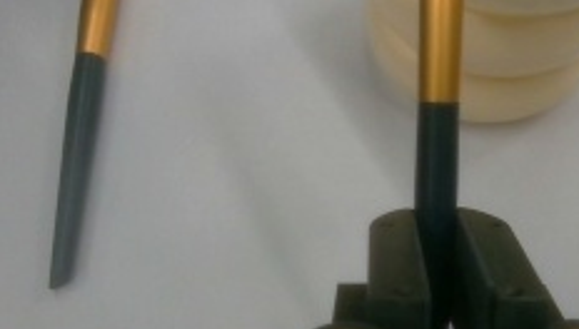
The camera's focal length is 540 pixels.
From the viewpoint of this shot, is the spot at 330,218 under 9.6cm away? no
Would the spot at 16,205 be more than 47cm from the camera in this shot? no
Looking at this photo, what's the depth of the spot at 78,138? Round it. roughly 24cm
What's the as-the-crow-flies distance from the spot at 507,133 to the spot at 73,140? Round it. roughly 18cm
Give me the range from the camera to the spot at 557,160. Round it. roughly 22cm
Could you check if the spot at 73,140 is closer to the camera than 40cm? yes
